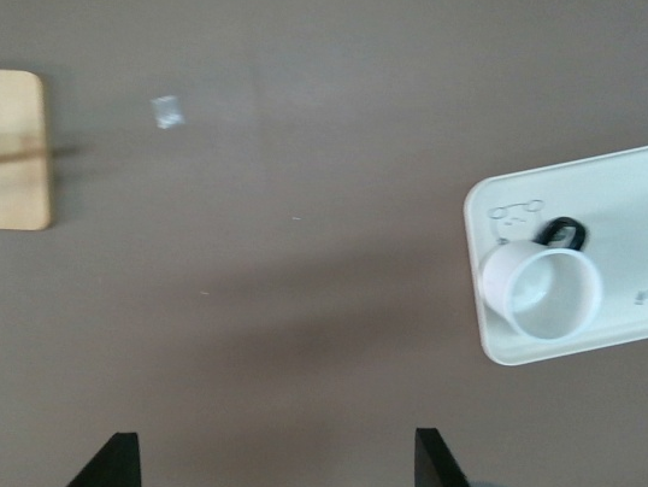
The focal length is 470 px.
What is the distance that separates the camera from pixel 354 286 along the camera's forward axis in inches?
20.69

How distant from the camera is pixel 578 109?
0.514m

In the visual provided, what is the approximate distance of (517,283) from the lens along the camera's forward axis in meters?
0.533

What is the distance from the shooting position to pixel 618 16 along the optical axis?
1.649ft

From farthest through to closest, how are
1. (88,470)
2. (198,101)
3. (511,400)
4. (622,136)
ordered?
(511,400) → (622,136) → (198,101) → (88,470)

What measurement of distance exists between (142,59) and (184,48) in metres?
0.044

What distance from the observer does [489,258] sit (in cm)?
52.5

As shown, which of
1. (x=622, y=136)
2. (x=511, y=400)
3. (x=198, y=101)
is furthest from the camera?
(x=511, y=400)

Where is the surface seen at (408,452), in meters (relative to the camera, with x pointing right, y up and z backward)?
(0.103, -0.255, -0.559)

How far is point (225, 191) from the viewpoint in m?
0.501

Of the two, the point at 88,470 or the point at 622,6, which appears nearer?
the point at 88,470

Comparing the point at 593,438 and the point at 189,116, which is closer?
the point at 189,116

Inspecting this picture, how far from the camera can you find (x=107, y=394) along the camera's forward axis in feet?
1.719

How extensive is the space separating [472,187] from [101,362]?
0.460m

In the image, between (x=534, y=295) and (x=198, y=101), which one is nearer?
(x=198, y=101)

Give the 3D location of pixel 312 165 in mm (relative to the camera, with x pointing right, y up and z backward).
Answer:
(-13, 83, -503)

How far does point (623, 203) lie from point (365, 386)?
1.169ft

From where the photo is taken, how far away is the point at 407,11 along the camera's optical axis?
48.8 centimetres

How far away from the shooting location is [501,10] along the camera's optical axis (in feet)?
1.620

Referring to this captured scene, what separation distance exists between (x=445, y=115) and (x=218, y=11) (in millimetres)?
256

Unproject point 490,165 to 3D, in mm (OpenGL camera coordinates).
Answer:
(181, 84, -516)

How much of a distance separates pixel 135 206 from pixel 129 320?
0.418 ft

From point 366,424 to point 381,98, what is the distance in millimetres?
373
